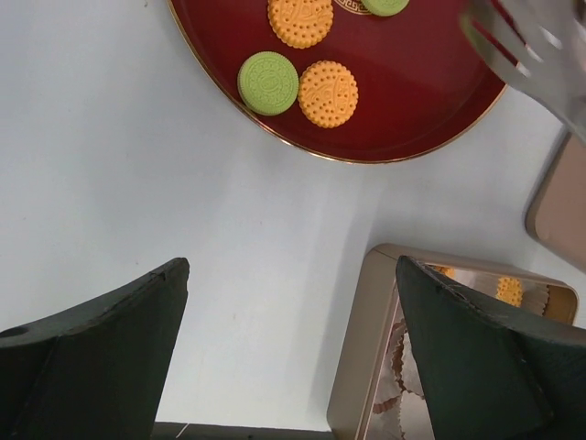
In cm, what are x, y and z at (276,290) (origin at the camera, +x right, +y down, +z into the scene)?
(-1.6, 5.5, 29.3)

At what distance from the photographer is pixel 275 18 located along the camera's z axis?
250mm

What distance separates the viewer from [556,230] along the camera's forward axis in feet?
1.188

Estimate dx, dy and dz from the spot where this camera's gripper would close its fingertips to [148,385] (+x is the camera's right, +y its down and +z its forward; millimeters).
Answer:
(-43, 32, -40)

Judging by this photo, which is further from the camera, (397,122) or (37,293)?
(397,122)

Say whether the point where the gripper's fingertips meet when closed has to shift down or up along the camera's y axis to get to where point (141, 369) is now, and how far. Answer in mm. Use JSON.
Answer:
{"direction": "down", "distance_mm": 25}

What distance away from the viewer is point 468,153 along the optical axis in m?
0.324

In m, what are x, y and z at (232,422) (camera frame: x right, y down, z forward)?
(-0.054, 0.168, 0.300)

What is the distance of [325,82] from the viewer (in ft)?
0.872

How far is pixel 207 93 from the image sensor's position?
25.8 centimetres

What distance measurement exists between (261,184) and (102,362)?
8.08 inches

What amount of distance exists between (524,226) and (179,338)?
13.33 inches

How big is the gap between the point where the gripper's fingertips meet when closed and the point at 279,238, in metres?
0.139

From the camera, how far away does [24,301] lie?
24.5 cm

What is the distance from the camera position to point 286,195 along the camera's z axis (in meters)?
0.284

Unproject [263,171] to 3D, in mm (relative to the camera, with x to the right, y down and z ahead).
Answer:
(-25, -39, 277)

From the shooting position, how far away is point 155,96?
9.81 inches

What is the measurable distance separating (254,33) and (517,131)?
0.258 m

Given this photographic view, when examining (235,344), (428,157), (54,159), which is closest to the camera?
(54,159)

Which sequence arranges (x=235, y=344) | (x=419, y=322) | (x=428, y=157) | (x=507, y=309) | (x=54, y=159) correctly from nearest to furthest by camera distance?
(x=507, y=309) < (x=419, y=322) < (x=54, y=159) < (x=235, y=344) < (x=428, y=157)

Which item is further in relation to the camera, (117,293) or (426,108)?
(426,108)

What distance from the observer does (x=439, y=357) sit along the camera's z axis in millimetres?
107

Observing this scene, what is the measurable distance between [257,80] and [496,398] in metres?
0.238

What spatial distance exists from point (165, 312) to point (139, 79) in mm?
189

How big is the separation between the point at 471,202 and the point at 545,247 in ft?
0.350

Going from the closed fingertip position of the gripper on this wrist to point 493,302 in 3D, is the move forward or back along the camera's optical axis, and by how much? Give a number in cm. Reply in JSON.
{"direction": "back", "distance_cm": 5.4}
